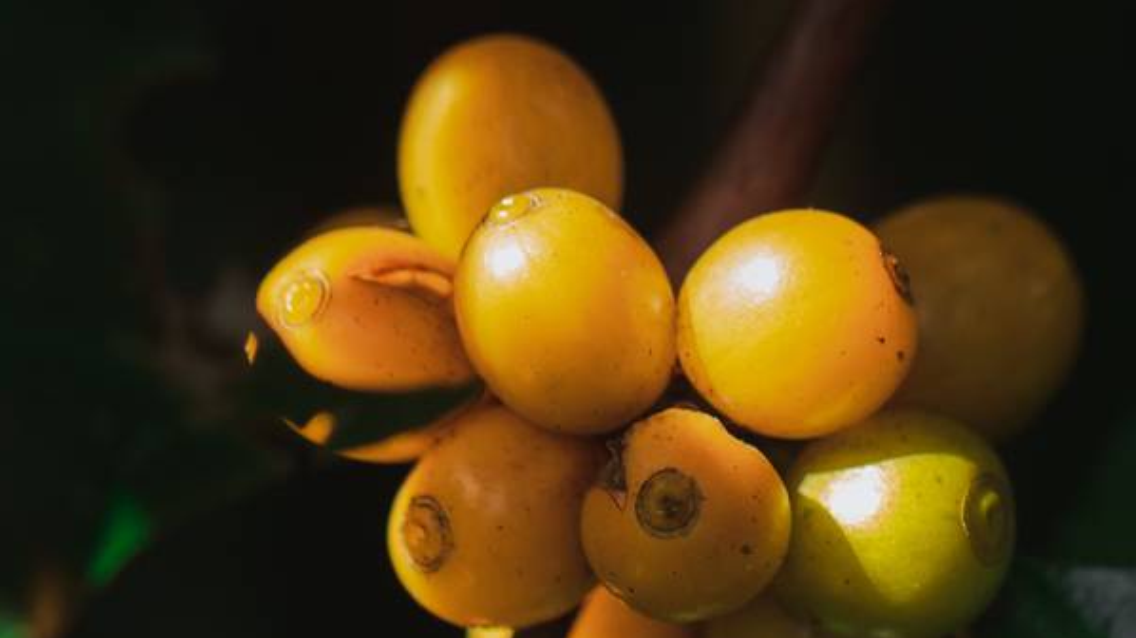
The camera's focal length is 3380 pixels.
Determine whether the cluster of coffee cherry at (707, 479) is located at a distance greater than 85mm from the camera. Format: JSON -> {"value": true}
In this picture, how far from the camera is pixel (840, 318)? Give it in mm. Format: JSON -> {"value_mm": 172}
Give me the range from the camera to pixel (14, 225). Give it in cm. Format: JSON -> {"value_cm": 17.8}
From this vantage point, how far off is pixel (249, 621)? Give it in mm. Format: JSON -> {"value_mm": 252}
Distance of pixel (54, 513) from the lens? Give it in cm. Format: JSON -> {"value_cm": 17.6}
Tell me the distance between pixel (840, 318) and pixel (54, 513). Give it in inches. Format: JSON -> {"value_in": 1.7}
